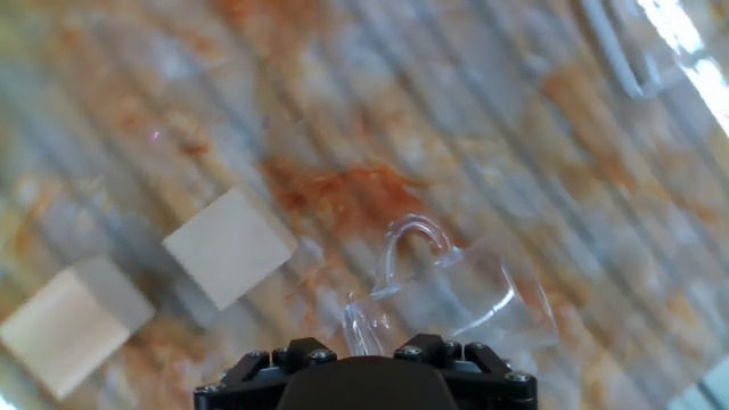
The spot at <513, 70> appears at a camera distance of 405 mm.
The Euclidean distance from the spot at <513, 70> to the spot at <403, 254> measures 168 mm.
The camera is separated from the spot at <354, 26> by 391 mm.
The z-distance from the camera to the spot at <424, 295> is 412 mm.
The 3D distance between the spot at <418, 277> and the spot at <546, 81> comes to 185 mm.
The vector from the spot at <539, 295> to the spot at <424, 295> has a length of 95 mm.
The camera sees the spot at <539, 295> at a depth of 421 mm.
